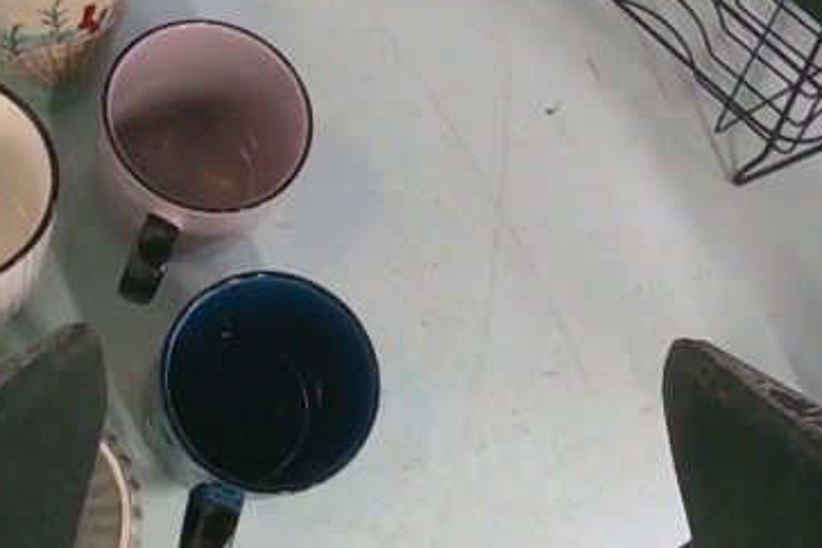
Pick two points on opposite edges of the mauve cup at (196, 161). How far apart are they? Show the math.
Actual span ≈ 8.6 cm
Edges: (100, 161), (304, 161)
Apparent span = 304 - 100 = 204 px
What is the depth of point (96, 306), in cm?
45.2
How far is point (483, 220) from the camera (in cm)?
54.1
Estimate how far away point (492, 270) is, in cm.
53.4
